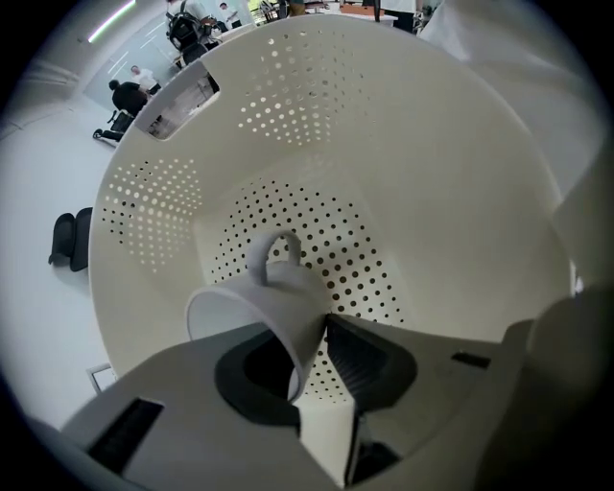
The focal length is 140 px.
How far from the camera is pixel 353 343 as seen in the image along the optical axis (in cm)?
7.0

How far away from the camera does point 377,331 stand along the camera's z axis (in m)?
0.068

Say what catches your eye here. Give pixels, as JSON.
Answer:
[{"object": "white cup", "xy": [277, 301]}]
